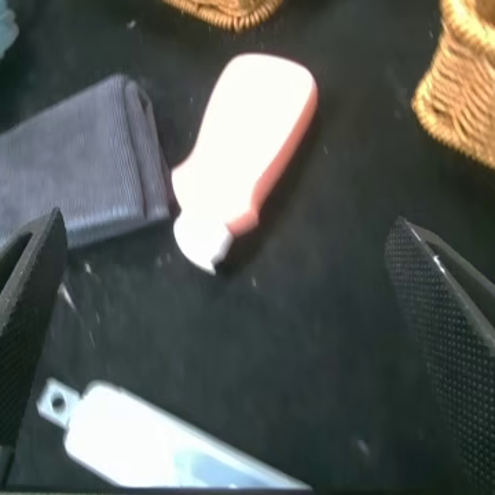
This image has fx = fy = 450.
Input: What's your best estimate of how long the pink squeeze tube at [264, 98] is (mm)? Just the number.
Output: 116
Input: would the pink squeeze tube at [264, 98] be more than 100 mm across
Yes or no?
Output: No
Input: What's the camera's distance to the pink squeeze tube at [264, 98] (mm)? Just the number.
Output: 231
